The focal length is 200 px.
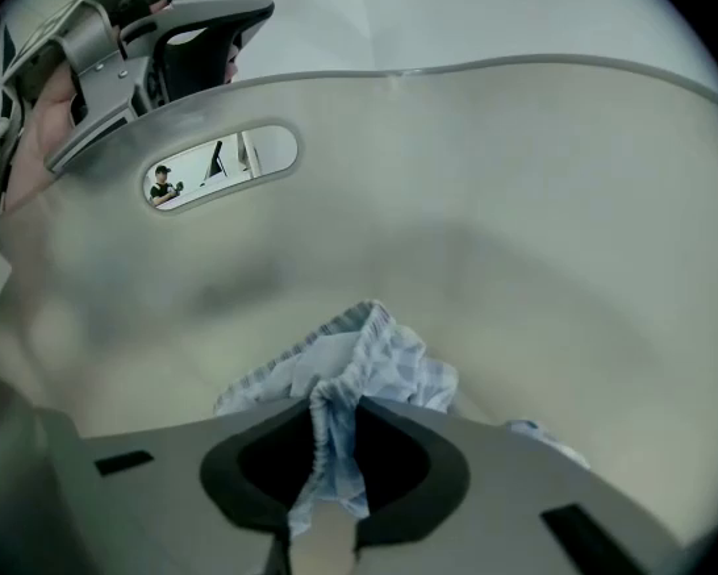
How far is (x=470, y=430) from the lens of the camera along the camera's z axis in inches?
2.49

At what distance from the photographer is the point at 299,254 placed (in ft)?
1.057

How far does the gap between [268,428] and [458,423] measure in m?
0.078

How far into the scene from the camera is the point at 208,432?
0.170 feet

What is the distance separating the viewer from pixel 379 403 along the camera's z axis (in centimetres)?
9.1

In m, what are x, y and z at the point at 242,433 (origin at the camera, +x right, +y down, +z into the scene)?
(-0.043, 0.055, 0.056)

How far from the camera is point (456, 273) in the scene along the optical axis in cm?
41.4

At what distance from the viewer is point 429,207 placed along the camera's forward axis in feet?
1.217

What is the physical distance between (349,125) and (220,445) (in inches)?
14.16

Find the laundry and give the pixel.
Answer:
(366, 362)

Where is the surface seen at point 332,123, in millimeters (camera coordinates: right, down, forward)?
(-33, -234, 239)

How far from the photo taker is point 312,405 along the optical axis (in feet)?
0.286

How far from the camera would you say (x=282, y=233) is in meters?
0.300
